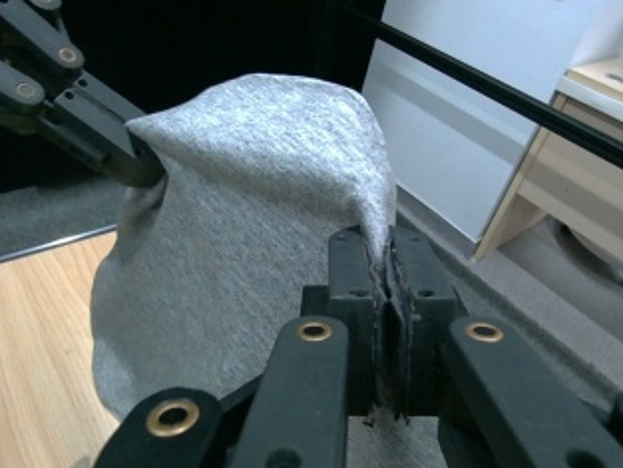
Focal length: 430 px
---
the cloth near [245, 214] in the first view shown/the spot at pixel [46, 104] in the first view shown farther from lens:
the spot at pixel [46, 104] in the first view shown
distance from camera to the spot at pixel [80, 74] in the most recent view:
0.17 meters
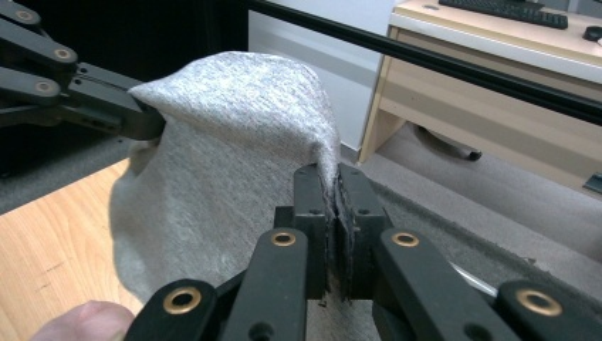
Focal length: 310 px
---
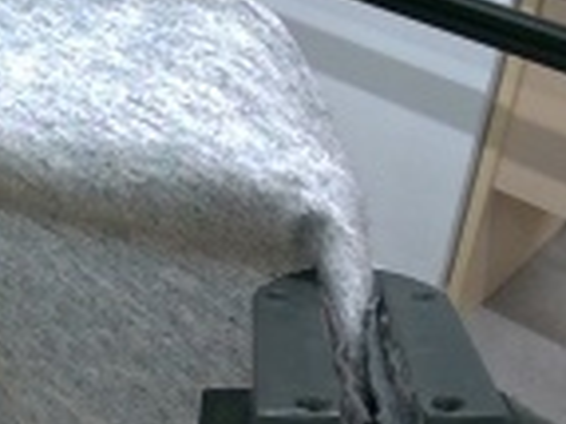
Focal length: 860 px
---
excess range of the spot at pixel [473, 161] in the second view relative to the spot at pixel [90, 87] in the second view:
1.52 meters
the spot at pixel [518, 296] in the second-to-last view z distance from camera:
0.05 meters
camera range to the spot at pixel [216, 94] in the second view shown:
0.12 meters
